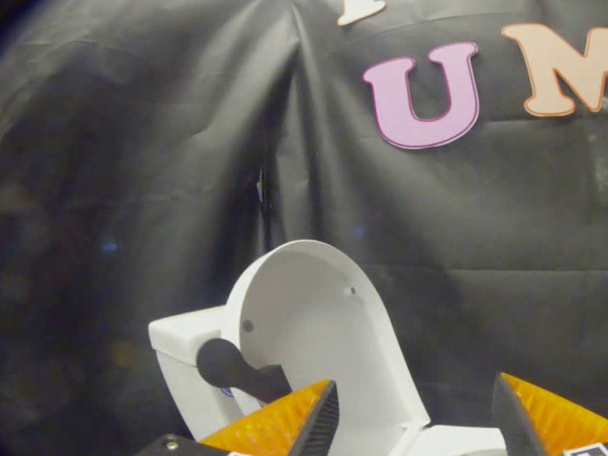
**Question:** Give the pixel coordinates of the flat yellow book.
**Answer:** This photo doesn't show any flat yellow book.

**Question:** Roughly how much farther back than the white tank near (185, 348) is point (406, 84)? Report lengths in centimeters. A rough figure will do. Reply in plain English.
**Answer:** by 49 centimeters

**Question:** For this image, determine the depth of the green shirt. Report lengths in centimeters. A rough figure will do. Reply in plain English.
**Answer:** I can't tell, because I don't see any green shirt.

